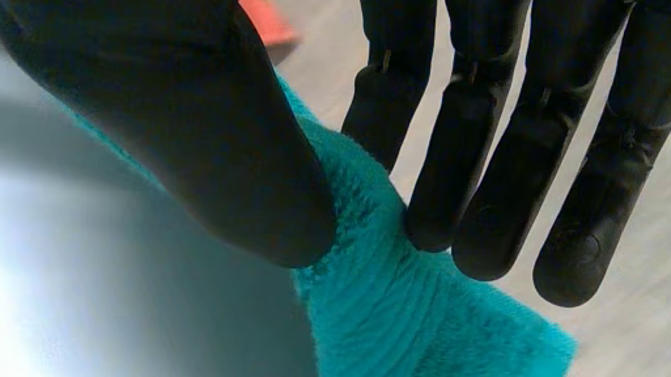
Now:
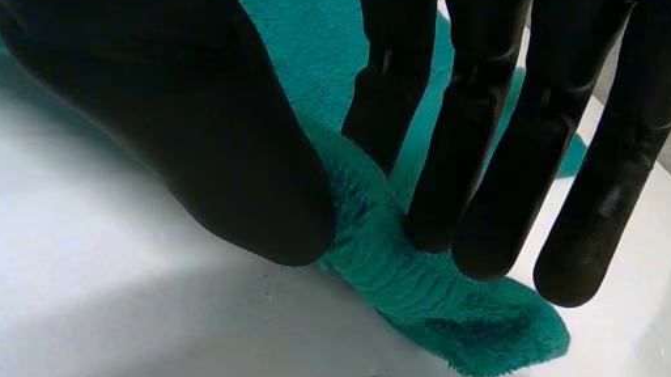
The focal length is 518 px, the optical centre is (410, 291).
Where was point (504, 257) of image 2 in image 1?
on the gripper
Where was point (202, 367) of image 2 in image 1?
out of view
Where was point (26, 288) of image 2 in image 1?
out of view
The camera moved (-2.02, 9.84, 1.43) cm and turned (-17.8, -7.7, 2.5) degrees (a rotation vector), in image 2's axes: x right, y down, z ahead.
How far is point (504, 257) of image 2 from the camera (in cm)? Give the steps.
Same point in image 1: it moves with the camera, so can't triangulate
Estimated depth ~ 11.9 cm
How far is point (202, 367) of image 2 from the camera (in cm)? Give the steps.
Same point in image 1: out of view, so can't triangulate
Estimated depth ~ 13.8 cm
